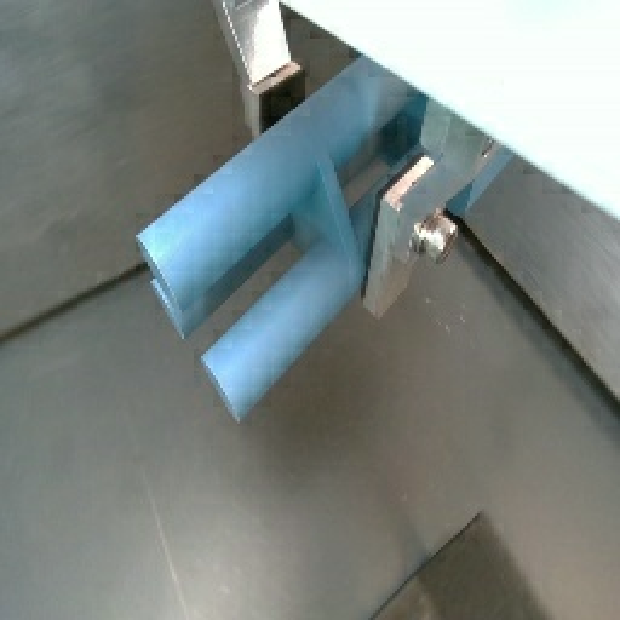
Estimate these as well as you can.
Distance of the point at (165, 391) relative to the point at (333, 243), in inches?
5.8 in
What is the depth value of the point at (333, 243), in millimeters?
124 mm
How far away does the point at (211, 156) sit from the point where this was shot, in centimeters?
26.4 cm
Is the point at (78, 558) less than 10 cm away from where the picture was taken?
no
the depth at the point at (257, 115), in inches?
5.6 in
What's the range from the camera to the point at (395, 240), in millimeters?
113 mm
